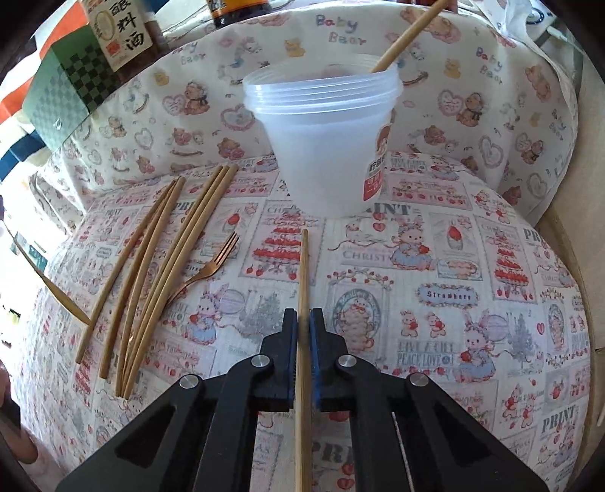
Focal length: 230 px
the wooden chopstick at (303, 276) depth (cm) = 14.6
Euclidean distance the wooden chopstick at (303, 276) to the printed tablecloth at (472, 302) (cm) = 11.2
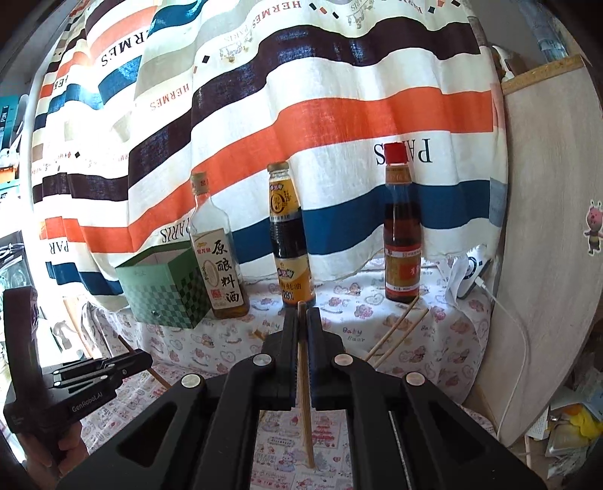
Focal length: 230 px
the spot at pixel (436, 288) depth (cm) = 37.4
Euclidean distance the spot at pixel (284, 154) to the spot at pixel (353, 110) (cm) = 12.3
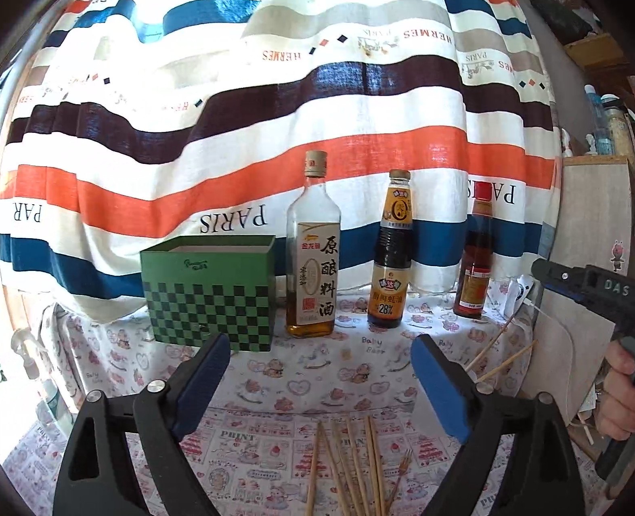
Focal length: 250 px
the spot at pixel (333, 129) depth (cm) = 32.5
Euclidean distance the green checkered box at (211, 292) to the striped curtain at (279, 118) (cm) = 27.8
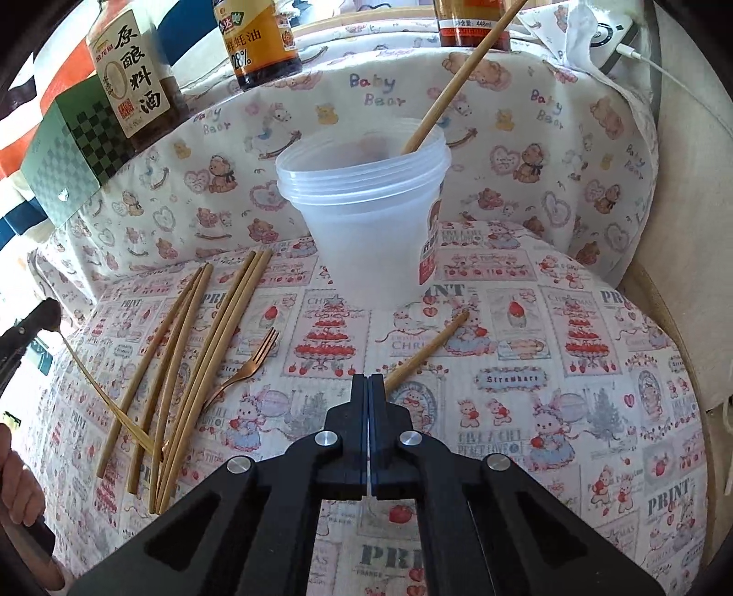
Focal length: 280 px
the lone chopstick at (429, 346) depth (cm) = 16.2
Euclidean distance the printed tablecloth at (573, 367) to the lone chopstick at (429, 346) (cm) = 9.4
